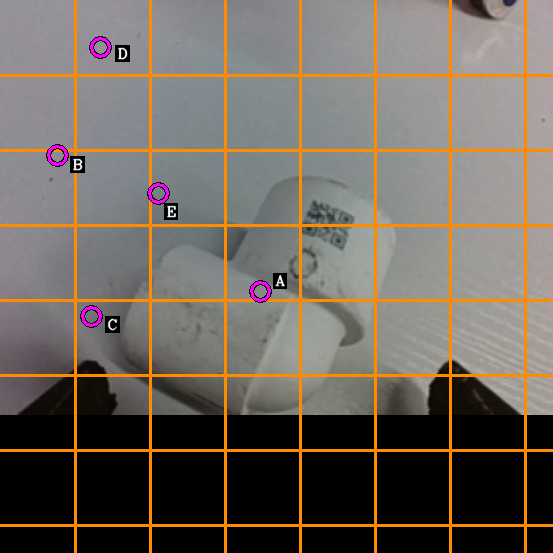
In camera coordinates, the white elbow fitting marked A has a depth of 86 mm.
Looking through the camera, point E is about 142 mm away.
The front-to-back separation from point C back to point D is 79 mm.
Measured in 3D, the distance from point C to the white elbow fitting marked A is 62 mm.
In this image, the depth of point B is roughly 149 mm.
